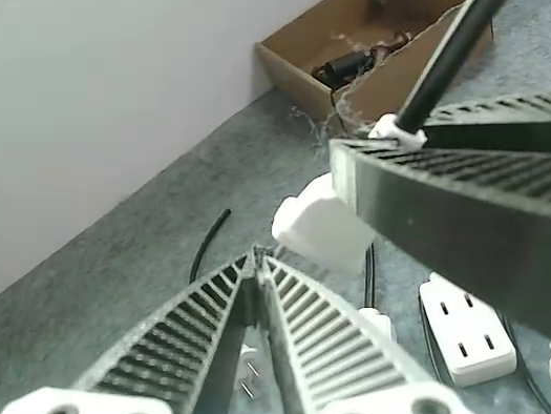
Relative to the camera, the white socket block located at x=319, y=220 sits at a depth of 0.119 m.
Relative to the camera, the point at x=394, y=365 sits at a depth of 0.081 m.
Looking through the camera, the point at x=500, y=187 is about 0.068 m away.
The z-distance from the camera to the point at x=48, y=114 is 0.393 m.
